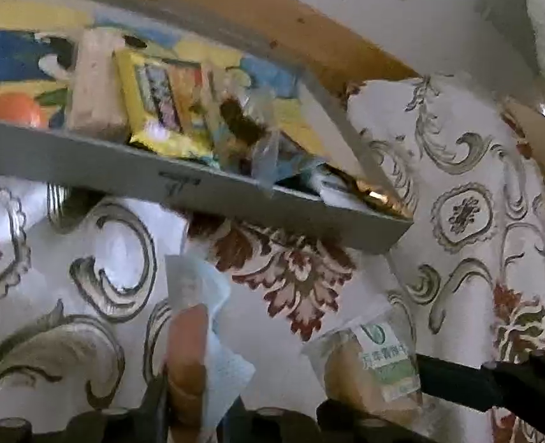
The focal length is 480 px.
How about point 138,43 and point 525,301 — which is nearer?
point 525,301

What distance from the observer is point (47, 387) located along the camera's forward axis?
0.555 ft

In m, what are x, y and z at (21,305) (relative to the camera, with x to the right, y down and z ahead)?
(-0.103, 0.034, 0.174)

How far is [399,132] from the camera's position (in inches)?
17.90

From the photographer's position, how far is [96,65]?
27.6cm

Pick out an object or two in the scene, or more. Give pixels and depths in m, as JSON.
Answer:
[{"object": "pale bar", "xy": [97, 87], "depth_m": 0.259}, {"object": "orange ball", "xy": [15, 111], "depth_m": 0.203}, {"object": "yellow packet", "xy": [167, 103], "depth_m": 0.265}, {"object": "blue snack packet", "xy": [199, 345], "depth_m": 0.116}]

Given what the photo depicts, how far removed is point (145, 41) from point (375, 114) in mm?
235

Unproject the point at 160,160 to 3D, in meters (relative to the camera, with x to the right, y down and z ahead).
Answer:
(-0.056, -0.032, 0.234)

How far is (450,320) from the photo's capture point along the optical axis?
0.303 m

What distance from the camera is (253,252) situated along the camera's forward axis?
27.7 cm

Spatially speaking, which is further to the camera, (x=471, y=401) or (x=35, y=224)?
(x=35, y=224)

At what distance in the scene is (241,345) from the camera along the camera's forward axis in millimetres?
247

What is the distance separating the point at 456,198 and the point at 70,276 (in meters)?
0.330

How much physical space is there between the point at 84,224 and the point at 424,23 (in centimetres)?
59.6

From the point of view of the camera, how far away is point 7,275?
0.597ft

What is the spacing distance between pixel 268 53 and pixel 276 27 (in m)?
0.036

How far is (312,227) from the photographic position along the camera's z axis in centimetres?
30.6

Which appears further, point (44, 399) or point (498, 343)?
point (498, 343)
